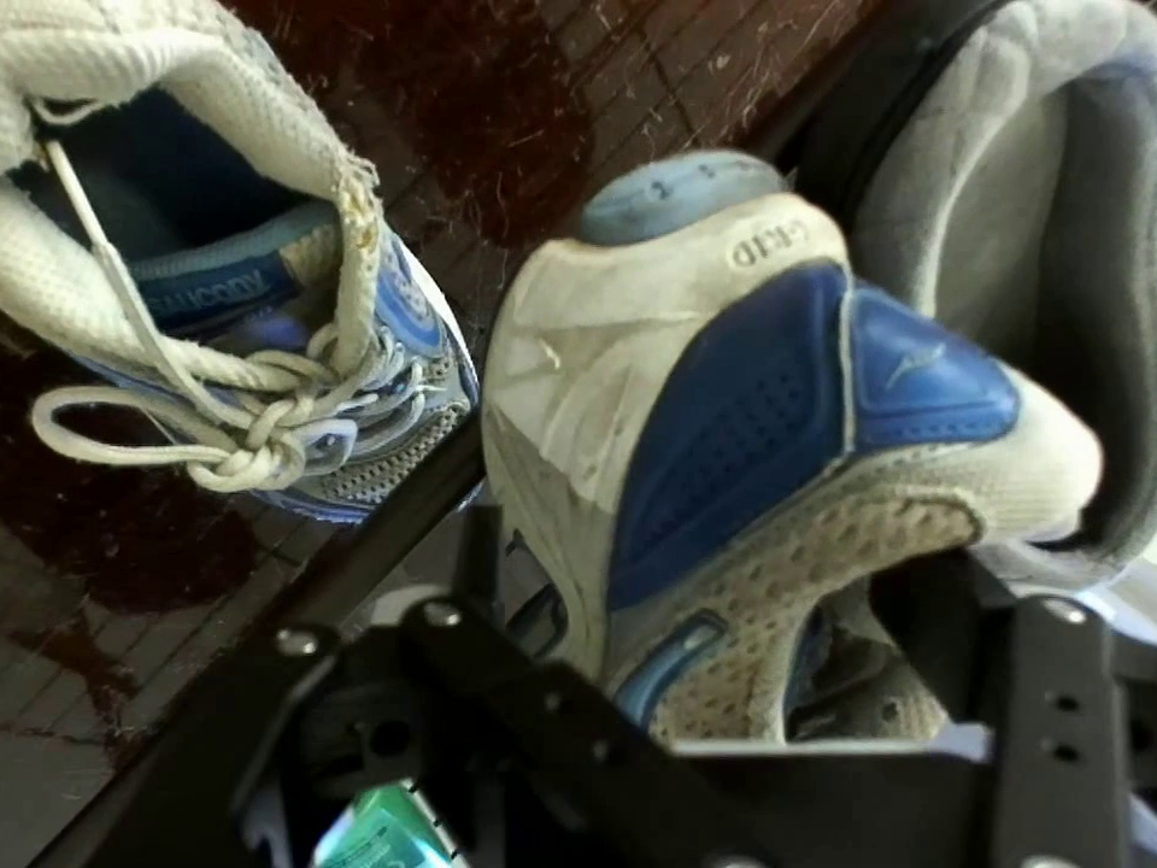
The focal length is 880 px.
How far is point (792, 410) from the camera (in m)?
0.14
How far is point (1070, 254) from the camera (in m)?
0.23
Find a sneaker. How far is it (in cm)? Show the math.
Pixel: (104, 152)
Endpoints: (8, 314), (317, 110)
Apparent size = √((317 - 8)² + (314 - 110)²) = 370 px
Real size ≈ 8.4 cm
Distance from the camera = focal length · real size / apparent size = 880 · 8.4 / 370 = 20.0 cm
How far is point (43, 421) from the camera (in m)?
0.21
